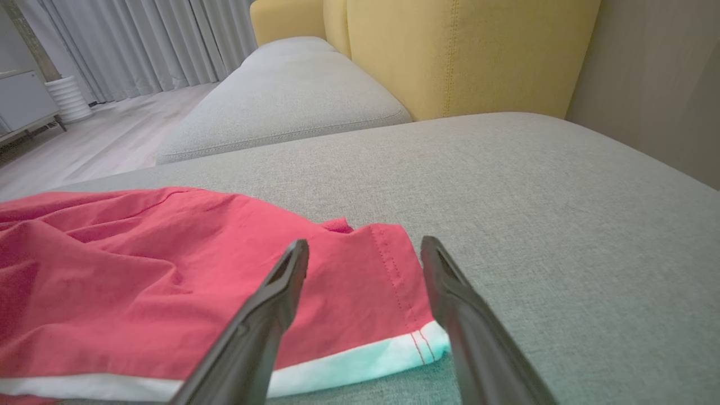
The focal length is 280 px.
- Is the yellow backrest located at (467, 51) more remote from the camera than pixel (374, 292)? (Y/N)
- Y
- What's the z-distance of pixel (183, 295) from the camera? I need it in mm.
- 160mm
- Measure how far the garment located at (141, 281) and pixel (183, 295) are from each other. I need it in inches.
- 1.5in
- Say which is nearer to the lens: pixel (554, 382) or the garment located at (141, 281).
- pixel (554, 382)
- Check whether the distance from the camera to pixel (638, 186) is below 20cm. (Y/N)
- N
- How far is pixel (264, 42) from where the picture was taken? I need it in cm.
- 234.8cm
